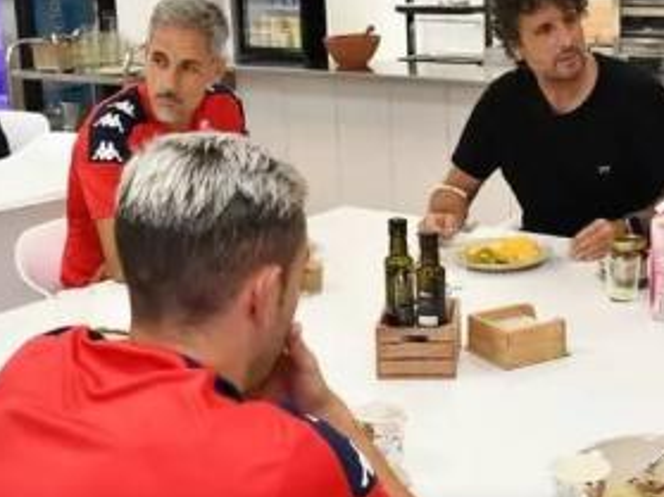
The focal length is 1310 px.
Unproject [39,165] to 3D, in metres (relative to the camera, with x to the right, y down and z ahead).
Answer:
(-0.92, -0.27, 4.32)

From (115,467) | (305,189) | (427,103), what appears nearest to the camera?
(115,467)

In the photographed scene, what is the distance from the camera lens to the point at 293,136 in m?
5.59

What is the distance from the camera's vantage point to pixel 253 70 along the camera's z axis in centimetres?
558

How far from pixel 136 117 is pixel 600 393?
1504 mm

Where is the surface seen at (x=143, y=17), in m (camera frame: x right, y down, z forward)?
(-0.82, -1.02, 5.95)

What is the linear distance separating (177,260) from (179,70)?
68.5 inches

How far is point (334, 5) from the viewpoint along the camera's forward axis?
5.43 meters

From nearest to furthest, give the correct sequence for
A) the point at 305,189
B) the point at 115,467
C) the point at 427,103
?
the point at 115,467, the point at 305,189, the point at 427,103

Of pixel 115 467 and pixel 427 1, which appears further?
pixel 427 1

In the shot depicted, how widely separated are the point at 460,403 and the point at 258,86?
383 cm

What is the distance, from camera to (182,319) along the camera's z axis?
4.66 ft

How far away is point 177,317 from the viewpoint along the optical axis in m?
1.42

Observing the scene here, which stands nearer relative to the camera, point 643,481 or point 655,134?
point 643,481

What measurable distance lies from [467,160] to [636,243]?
35.1 inches

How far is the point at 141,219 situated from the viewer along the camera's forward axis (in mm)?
1415

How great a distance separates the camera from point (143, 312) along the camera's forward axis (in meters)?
1.44

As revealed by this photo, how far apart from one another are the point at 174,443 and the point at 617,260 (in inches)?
54.7

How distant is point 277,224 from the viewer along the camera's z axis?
143 cm

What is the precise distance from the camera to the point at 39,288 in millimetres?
3185

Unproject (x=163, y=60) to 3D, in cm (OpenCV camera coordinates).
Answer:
(-38, -43, 308)

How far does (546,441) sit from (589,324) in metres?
0.54

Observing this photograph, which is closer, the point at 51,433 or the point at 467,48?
the point at 51,433
